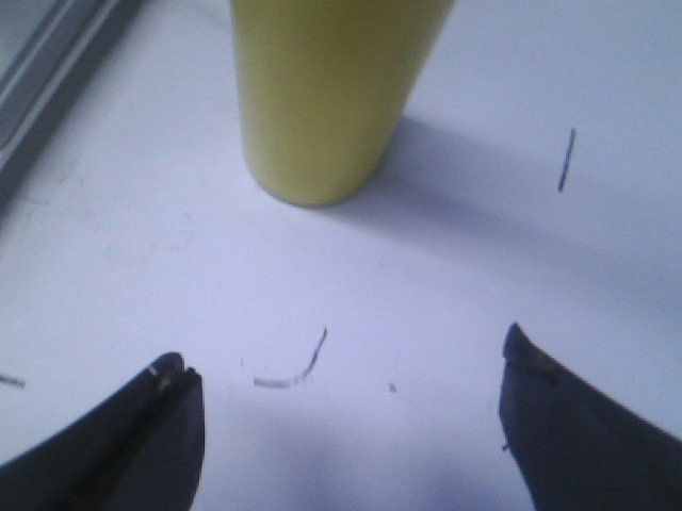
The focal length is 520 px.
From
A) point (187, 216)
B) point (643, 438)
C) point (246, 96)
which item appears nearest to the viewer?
point (643, 438)

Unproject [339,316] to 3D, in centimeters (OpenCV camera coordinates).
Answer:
(0.1, 3.2, 22.4)

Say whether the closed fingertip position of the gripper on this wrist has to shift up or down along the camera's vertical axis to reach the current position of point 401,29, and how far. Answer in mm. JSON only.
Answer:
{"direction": "up", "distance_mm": 85}

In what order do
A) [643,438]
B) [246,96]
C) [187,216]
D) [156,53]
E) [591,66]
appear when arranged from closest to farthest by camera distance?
[643,438], [246,96], [187,216], [156,53], [591,66]

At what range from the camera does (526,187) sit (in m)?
0.258

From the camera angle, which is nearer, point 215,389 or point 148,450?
point 148,450

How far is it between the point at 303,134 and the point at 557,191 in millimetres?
150

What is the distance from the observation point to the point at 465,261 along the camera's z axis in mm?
241

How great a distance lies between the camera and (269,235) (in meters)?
0.232

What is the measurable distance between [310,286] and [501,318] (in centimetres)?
8.6

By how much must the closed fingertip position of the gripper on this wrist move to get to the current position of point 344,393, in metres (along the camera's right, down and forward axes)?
(0.000, 0.029, 0.098)

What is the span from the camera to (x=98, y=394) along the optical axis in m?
0.202

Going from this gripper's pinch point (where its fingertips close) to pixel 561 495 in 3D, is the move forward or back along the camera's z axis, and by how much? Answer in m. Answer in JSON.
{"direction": "back", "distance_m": 0.027}

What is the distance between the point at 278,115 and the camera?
0.164 metres

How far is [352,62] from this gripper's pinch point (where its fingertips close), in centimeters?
8.0

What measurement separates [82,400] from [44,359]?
0.022 m

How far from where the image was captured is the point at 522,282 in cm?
24.1

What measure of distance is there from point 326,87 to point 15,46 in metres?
0.141

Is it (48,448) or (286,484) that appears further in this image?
(286,484)

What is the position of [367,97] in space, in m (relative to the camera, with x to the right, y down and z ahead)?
(0.009, -0.043, 0.156)

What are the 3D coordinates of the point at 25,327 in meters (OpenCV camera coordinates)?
(-0.121, 0.033, 0.206)

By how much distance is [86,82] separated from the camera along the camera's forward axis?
243mm

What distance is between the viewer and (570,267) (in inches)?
9.72

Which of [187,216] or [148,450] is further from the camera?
[187,216]

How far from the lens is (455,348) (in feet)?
0.745

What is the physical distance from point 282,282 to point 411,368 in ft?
0.216

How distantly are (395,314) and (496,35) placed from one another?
0.167 m
